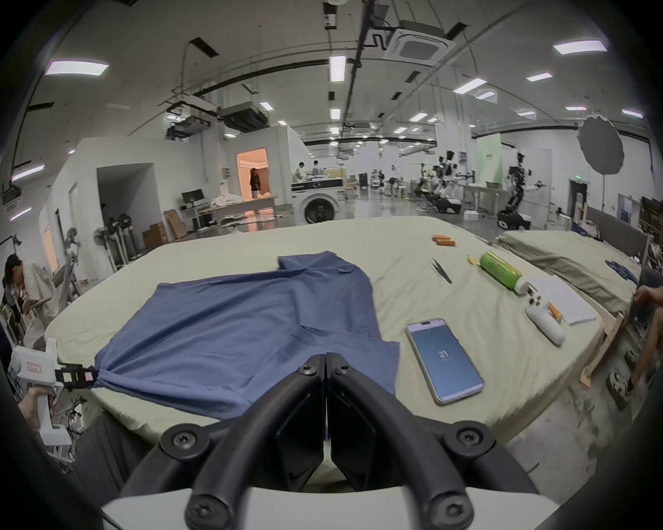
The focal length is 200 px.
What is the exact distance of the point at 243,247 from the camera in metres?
0.884

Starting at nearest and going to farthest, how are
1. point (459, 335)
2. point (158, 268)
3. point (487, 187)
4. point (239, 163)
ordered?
point (459, 335), point (158, 268), point (487, 187), point (239, 163)

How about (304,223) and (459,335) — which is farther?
(304,223)

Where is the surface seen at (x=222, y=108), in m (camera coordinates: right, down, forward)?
(-3.680, -5.349, 4.873)

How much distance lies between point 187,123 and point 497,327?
7236 millimetres

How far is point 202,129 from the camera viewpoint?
481.9 centimetres

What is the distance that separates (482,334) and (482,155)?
5980mm

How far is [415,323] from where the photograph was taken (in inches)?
12.49

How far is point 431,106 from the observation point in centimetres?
567.0

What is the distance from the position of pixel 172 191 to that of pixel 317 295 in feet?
21.525

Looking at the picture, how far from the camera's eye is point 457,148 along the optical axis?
525.0 centimetres

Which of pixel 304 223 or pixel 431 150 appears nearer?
pixel 304 223

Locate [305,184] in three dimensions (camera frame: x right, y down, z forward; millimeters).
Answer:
(-287, -883, 2096)

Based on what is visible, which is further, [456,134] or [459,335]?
[456,134]

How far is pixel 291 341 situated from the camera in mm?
316

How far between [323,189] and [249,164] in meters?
6.025

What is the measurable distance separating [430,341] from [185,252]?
1.191m

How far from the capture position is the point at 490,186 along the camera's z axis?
356.5 centimetres

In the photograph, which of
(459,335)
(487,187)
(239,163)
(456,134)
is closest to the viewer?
(459,335)

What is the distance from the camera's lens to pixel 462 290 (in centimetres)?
39.6

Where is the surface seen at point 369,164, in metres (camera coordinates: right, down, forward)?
(1.540, -4.091, 7.518)

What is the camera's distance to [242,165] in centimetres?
650.0

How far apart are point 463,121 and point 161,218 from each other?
9908 millimetres
